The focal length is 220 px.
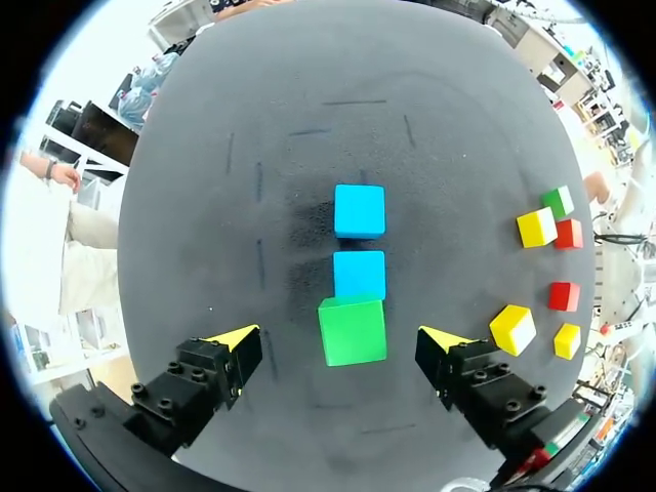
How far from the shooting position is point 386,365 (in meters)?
0.149

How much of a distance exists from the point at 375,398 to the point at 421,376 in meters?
0.042

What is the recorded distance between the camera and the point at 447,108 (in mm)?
165

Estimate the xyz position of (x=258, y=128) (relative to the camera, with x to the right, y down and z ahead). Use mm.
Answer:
(-73, -113, 167)

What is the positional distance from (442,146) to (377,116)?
0.064m

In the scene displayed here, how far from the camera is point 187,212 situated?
0.162 m

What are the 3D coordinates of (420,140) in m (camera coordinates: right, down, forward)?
(0.073, -0.096, 0.162)

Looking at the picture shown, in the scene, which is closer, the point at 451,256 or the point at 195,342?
the point at 195,342

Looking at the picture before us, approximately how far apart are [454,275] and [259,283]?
15.2 centimetres

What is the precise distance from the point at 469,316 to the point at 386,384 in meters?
0.089

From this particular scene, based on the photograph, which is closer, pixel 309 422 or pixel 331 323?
pixel 331 323

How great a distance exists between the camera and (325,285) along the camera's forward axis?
6.09 inches

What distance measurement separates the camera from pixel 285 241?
158mm

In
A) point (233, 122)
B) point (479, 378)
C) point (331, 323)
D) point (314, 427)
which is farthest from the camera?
point (233, 122)

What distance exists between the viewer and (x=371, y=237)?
0.455 feet

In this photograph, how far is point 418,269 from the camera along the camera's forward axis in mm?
154

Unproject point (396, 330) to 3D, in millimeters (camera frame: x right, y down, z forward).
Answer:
(44, 60, 151)

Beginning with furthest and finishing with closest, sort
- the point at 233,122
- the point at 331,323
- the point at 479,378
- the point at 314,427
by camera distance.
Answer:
the point at 233,122, the point at 314,427, the point at 331,323, the point at 479,378

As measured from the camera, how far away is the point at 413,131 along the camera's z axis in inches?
6.43

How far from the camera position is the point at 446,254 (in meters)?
0.154

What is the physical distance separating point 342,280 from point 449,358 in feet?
0.243

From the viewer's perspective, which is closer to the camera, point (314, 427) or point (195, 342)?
point (195, 342)

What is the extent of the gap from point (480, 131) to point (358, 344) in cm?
22.7
